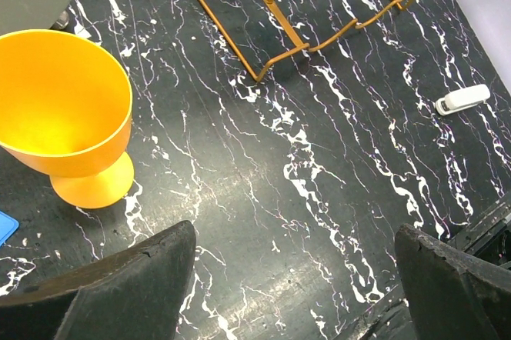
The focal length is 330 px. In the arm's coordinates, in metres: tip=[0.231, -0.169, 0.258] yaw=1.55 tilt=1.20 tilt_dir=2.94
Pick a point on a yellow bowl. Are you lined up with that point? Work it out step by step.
Yellow bowl: at (55, 86)
Spot straight below the gripper: (204, 260)
Error right in the image ≈ -0.136 m
Error up in the image ≈ 0.114 m
Image right, in the arm's axes = (cos(yaw), sin(yaw)) = (cos(1.55), sin(1.55)) = (0.021, 1.000)
Image up, in the arm's axes = (-sin(yaw), cos(yaw)) = (-1.000, 0.021)
Move = error right × image right + error up × image up = -0.136 × (0.021, 1.000) + 0.114 × (-1.000, 0.021) = (-0.117, -0.134) m
Goal = tip + move = (0.231, -0.169) + (-0.117, -0.134) = (0.114, -0.303) m
Distance to move = √((-0.117)² + (-0.134)²) = 0.178 m
Lined up (within 0.02 m)? 0.178 ≥ 0.02, so no
